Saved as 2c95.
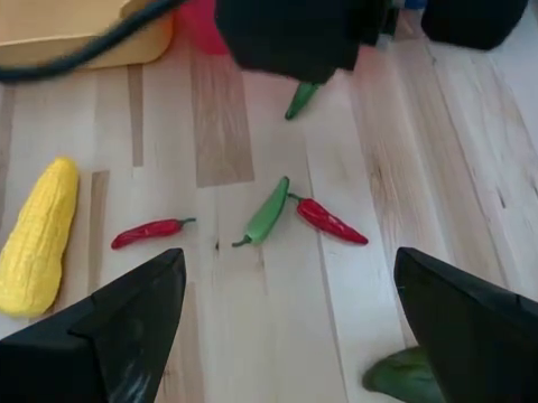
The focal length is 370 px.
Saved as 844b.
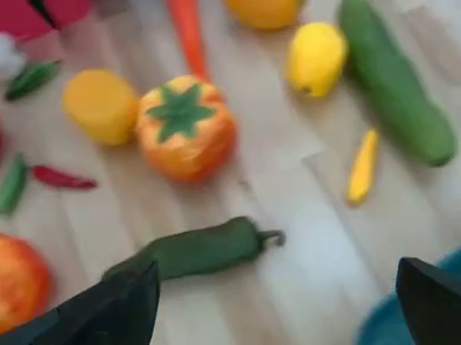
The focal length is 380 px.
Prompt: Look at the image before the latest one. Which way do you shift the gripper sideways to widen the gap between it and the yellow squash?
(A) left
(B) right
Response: B

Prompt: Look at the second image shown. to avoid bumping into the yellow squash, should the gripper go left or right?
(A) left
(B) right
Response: A

